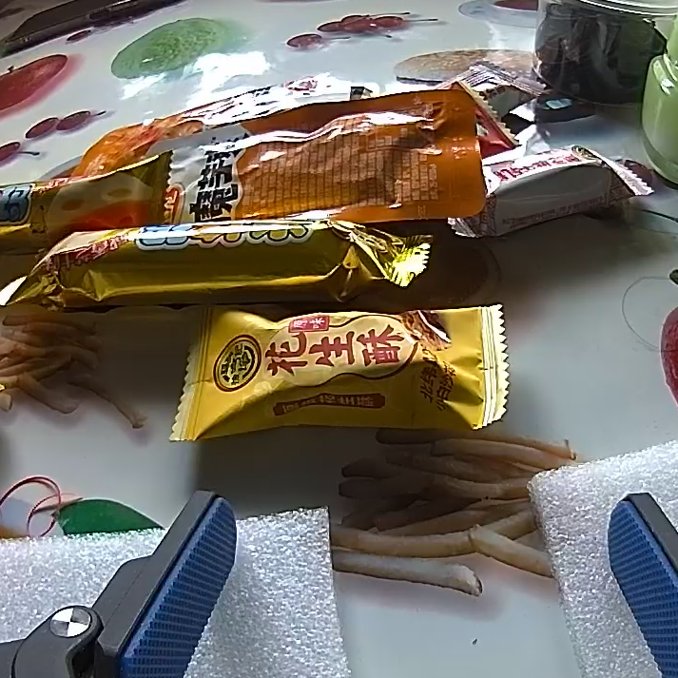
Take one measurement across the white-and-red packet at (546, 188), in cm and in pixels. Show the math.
Physical size ≈ 2.2 cm
Edges: (537, 154), (554, 219)
Size in the image = sqrt((554 - 537)^2 + (219 - 154)^2) = 67 px
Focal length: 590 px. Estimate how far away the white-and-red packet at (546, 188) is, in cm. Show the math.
Depth = focal length * physical size / size in the image = 590 * 2.2 / 67 = 19.4 cm
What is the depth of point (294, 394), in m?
0.131
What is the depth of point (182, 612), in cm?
8.3
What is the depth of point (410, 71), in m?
0.261
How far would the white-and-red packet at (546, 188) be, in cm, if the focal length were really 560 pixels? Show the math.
Depth = focal length * physical size / size in the image = 560 * 2.2 / 67 = 18.4 cm
